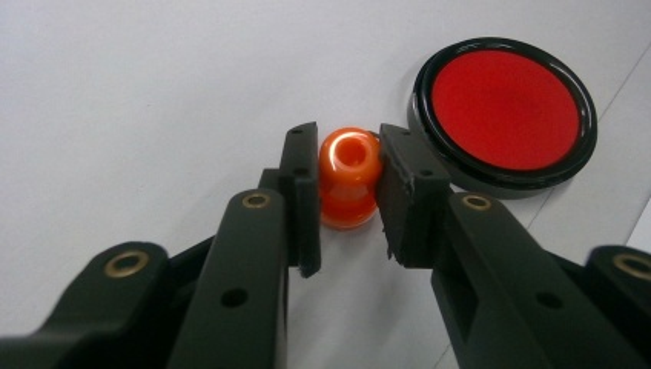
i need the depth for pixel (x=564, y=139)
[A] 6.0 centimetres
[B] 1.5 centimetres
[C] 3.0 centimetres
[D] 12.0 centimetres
[D]
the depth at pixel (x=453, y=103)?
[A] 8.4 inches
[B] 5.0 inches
[B]
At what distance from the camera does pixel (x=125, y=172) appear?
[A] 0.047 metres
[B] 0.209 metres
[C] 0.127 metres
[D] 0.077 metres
[C]
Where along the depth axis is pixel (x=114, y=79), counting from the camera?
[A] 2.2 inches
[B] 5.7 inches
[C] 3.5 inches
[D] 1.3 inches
[B]
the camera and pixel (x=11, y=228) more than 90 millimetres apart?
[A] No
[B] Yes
[B]
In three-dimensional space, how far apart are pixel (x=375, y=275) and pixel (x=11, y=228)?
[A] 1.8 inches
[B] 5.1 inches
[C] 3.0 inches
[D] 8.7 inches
[B]
